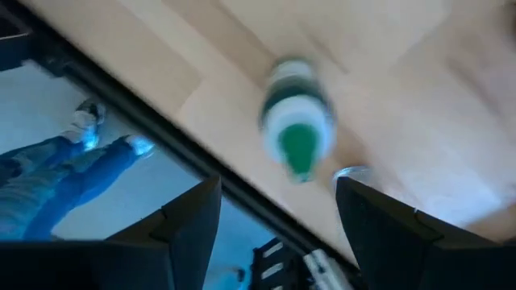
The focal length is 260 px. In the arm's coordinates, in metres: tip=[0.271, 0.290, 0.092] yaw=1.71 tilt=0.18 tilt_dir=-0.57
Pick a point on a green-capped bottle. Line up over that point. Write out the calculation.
Green-capped bottle: at (294, 128)
Spot straight below the gripper: (286, 103)
Offset right in the picture: about 0.004 m
Offset up in the picture: about 0.025 m (measured parallel to the ground, though from here the point appears below the landing spot)
Picture right, in the arm's axes = (cos(yaw), sin(yaw)) = (cos(1.71), sin(1.71)) = (-0.139, 0.990)
Picture up, in the arm's axes = (-sin(yaw), cos(yaw)) = (-0.990, -0.139)
Move = offset right * picture right + offset up * picture up = 0.004 * (-0.139, 0.990) + 0.025 * (-0.990, -0.139) = (-0.025, 0.000) m
Goal = tip + move = (0.271, 0.290) + (-0.025, 0.000) = (0.246, 0.290) m
Length of the move = sqrt((-0.025)^2 + 0.000^2) = 0.025 m
Lined up to begin with (within 0.02 m)? 0.025 >= 0.02, so no
